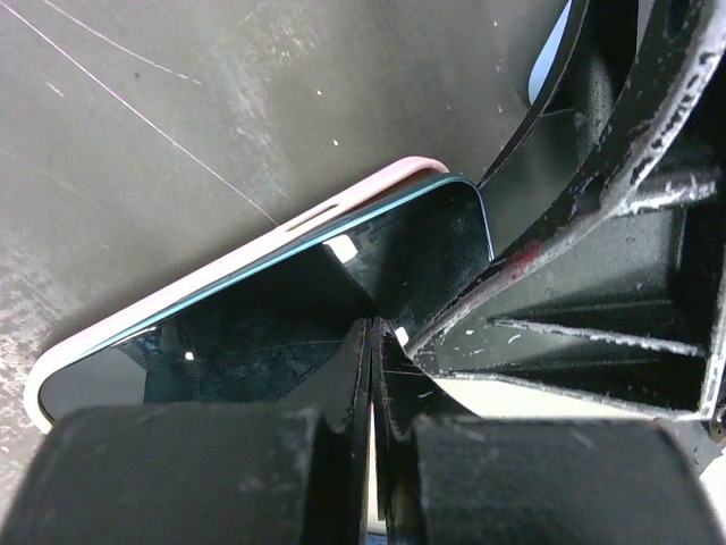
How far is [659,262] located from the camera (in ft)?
0.325

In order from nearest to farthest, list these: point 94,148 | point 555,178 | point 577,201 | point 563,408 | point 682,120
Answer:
point 682,120 → point 577,201 → point 94,148 → point 555,178 → point 563,408

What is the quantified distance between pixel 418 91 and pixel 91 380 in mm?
140

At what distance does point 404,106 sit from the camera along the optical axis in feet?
0.510

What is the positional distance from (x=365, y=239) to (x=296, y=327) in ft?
0.120

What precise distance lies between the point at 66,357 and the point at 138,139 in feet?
0.212

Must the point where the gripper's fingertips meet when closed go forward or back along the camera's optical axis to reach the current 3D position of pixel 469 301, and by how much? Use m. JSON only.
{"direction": "back", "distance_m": 0.032}

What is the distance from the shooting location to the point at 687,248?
0.306 feet

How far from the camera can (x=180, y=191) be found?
0.433 ft

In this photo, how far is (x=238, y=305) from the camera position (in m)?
0.136

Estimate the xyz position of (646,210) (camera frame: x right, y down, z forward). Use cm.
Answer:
(5.2, -1.2, 8.2)

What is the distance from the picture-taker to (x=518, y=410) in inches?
9.40

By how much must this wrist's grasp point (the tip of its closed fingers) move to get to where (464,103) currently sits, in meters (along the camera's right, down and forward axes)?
(0.035, -0.083, 0.017)

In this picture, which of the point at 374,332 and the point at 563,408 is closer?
the point at 374,332

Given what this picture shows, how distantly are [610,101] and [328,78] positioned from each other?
3.32 inches

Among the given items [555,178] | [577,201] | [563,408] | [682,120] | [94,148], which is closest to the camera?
[682,120]

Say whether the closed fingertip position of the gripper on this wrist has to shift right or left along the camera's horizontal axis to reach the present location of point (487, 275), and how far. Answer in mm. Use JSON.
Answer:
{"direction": "right", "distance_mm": 30}

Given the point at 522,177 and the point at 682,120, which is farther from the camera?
the point at 522,177

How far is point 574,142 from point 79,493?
144 millimetres

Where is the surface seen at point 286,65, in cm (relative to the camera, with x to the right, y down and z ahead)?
(-2.5, -6.3, 13.4)

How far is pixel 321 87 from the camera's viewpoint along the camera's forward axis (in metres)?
0.141

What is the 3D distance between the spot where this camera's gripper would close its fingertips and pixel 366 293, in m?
0.012

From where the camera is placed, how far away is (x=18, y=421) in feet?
0.431

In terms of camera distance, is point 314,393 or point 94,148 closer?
point 314,393

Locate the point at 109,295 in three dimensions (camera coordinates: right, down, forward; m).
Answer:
(-0.078, 0.007, 0.132)

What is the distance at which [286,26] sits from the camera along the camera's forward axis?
5.14 inches

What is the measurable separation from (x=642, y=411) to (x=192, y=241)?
13.6 centimetres
